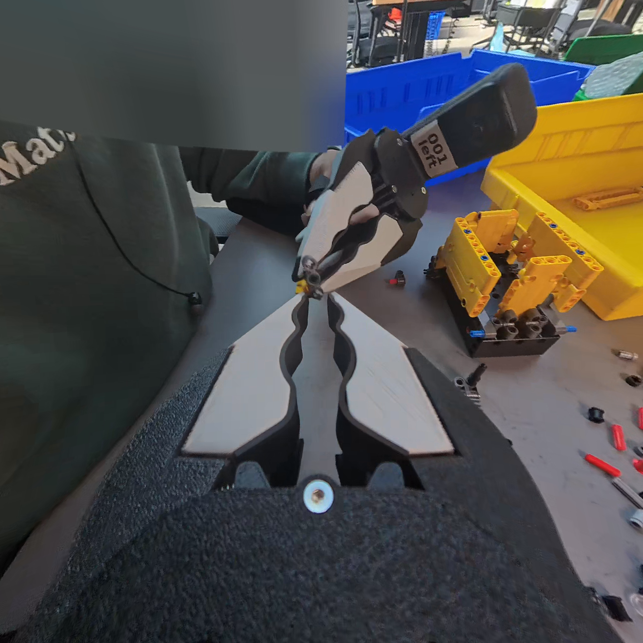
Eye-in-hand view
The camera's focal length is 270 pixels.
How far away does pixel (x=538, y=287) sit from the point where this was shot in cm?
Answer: 18.1 cm
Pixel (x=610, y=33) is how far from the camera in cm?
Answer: 213.5 cm
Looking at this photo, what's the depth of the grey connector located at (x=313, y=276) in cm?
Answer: 15.6 cm
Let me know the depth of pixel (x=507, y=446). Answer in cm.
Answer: 6.5 cm
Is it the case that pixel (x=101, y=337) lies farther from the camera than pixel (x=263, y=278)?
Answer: nope
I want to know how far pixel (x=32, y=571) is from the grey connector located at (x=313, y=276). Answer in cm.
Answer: 23.1 cm
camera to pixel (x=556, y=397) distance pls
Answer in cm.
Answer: 19.6 cm
